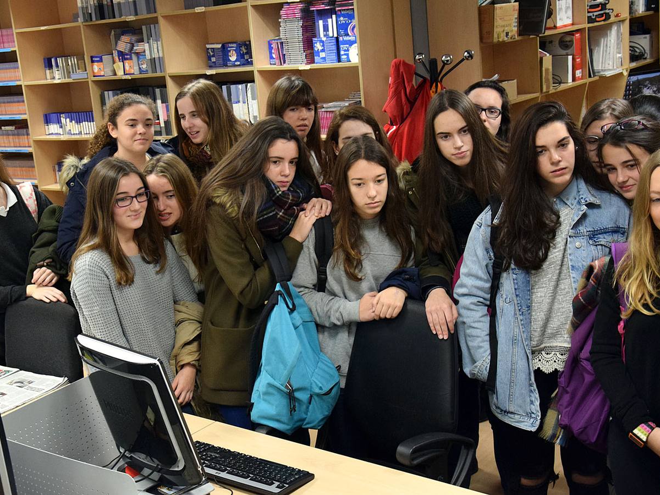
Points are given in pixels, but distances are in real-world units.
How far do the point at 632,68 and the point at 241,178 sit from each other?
5063 mm

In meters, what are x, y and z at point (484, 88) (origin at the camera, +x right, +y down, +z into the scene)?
(0.63, -0.65, 3.05)

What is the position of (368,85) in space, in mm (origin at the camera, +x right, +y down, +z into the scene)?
(240, -1021, 4661)

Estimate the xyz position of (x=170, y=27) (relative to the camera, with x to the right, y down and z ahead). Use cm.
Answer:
(-121, -167, 556)

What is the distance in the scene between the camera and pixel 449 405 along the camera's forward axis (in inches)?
85.3

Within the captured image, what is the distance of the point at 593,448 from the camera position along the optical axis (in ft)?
7.31

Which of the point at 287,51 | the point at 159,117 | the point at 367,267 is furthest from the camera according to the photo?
the point at 159,117

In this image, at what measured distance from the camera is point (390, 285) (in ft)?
7.75

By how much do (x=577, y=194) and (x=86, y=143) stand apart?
5.55 m

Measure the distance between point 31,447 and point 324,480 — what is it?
724mm

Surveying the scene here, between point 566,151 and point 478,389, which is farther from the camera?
point 478,389

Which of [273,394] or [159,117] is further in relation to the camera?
[159,117]

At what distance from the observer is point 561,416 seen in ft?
7.19

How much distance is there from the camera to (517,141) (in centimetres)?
223

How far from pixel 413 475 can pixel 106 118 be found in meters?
2.28

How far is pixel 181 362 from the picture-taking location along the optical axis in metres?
2.63

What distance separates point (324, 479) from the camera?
1900 millimetres

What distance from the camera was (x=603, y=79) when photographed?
6254mm

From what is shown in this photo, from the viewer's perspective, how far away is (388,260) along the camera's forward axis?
8.18 ft

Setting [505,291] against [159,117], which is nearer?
[505,291]

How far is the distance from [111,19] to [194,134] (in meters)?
3.01

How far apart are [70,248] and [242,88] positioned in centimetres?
271

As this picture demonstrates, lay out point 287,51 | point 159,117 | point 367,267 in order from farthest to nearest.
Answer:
point 159,117 → point 287,51 → point 367,267
